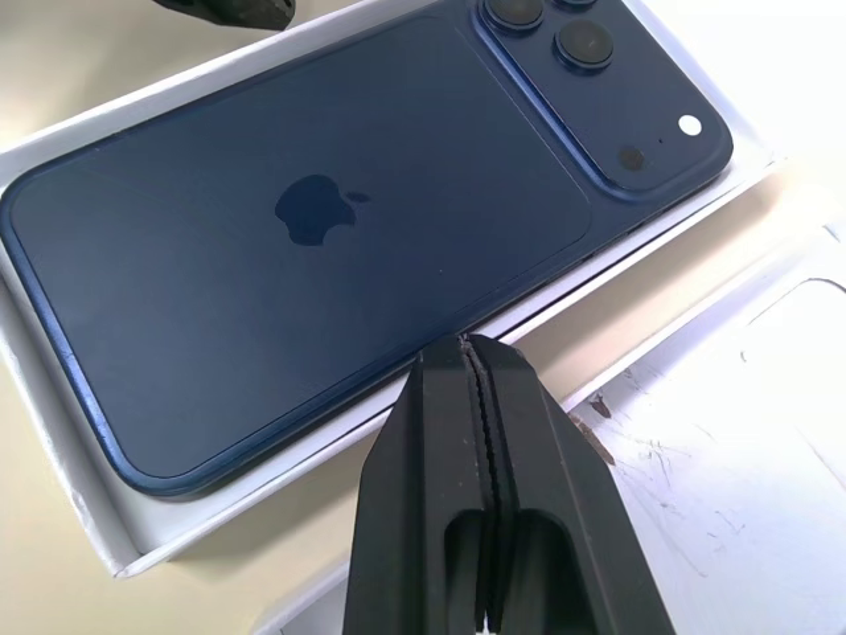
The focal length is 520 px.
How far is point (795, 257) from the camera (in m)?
0.134
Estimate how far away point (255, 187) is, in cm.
11.0
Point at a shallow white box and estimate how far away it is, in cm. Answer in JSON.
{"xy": [136, 529], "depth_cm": 9.6}
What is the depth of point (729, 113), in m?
0.142
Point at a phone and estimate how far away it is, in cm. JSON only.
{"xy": [233, 263], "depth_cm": 10.4}
